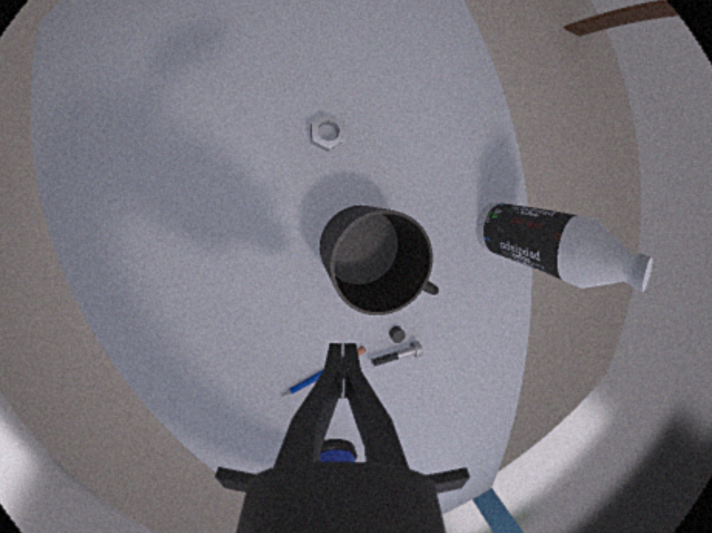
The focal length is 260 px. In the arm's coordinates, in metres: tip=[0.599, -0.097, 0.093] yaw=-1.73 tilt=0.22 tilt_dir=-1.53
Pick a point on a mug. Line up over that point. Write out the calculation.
Mug: pixel (377, 258)
Going straight down, the gripper lands at: (318, 284)
Error right in the picture ~ 0.067 m
Error up in the picture ~ 0.025 m
Picture right, in the arm's axes = (cos(yaw), sin(yaw)) = (cos(-1.73), sin(-1.73)) = (-0.159, -0.987)
Picture up, in the arm's axes = (-sin(yaw), cos(yaw)) = (0.987, -0.159)
Move = error right * picture right + error up * picture up = 0.067 * (-0.159, -0.987) + 0.025 * (0.987, -0.159) = (0.014, -0.070) m
Target = tip + move = (0.599, -0.097) + (0.014, -0.070) = (0.613, -0.167) m
Distance to move = sqrt(0.014**2 + (-0.070)**2) = 0.071 m
Lined up to begin with (within 0.02 m)? 0.071 >= 0.02, so no
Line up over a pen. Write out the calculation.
Pen: pixel (312, 377)
Going straight down, the gripper lands at: (318, 284)
Error right in the picture ~ -0.015 m
Error up in the picture ~ -0.124 m
Picture right, in the arm's axes = (cos(yaw), sin(yaw)) = (cos(-1.73), sin(-1.73)) = (-0.159, -0.987)
Picture up, in the arm's axes = (-sin(yaw), cos(yaw)) = (0.987, -0.159)
Move = error right * picture right + error up * picture up = -0.015 * (-0.159, -0.987) + (-0.124) * (0.987, -0.159) = (-0.120, 0.035) m
Target = tip + move = (0.599, -0.097) + (-0.120, 0.035) = (0.479, -0.062) m
Distance to move = sqrt((-0.120)**2 + 0.035**2) = 0.125 m
Lined up to begin with (within 0.02 m)? 0.125 >= 0.02, so no
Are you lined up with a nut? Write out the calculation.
Nut: pixel (329, 122)
Going straight down, the gripper lands at: (318, 284)
Error right in the picture ~ 0.014 m
Error up in the picture ~ 0.169 m
Picture right, in the arm's axes = (cos(yaw), sin(yaw)) = (cos(-1.73), sin(-1.73)) = (-0.159, -0.987)
Picture up, in the arm's axes = (-sin(yaw), cos(yaw)) = (0.987, -0.159)
Move = error right * picture right + error up * picture up = 0.014 * (-0.159, -0.987) + 0.169 * (0.987, -0.159) = (0.165, -0.041) m
Target = tip + move = (0.599, -0.097) + (0.165, -0.041) = (0.764, -0.138) m
Distance to move = sqrt(0.165**2 + (-0.041)**2) = 0.170 m
Lined up (within 0.02 m)? 0.170 >= 0.02, so no
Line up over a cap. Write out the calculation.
Cap: pixel (397, 334)
Going straight down, the gripper lands at: (318, 284)
Error right in the picture ~ 0.093 m
Error up in the picture ~ -0.070 m
Picture right, in the arm's axes = (cos(yaw), sin(yaw)) = (cos(-1.73), sin(-1.73)) = (-0.159, -0.987)
Picture up, in the arm's axes = (-sin(yaw), cos(yaw)) = (0.987, -0.159)
Move = error right * picture right + error up * picture up = 0.093 * (-0.159, -0.987) + (-0.070) * (0.987, -0.159) = (-0.084, -0.081) m
Target = tip + move = (0.599, -0.097) + (-0.084, -0.081) = (0.515, -0.178) m
Distance to move = sqrt((-0.084)**2 + (-0.081)**2) = 0.117 m
Lined up to begin with (within 0.02 m)? 0.117 >= 0.02, so no
